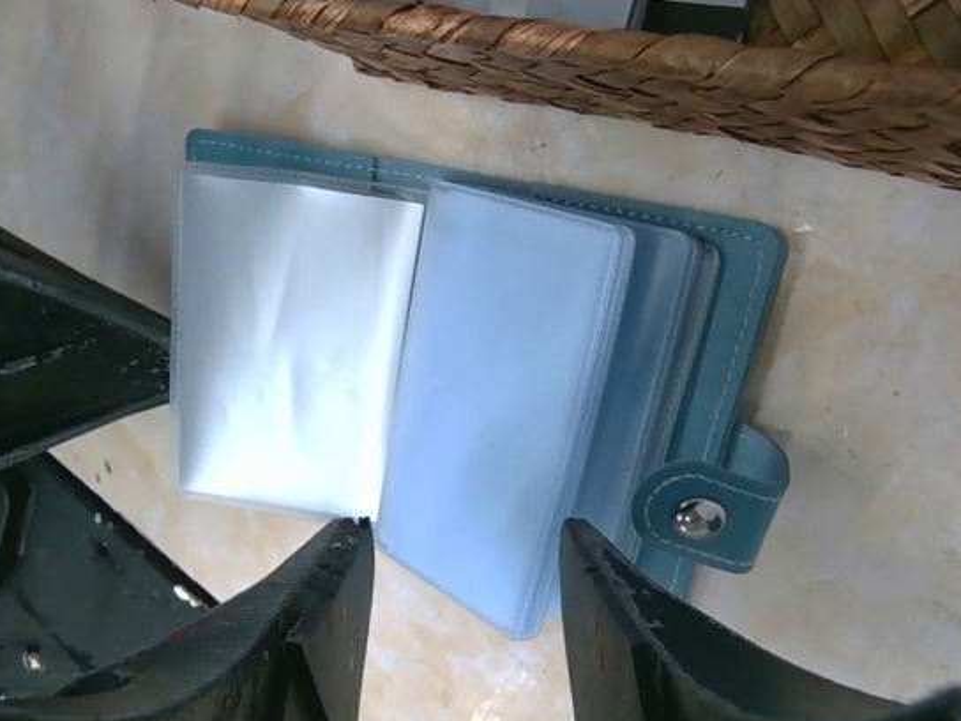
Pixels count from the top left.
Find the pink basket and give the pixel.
Not found
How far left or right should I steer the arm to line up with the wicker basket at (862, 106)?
2.0 inches to the right
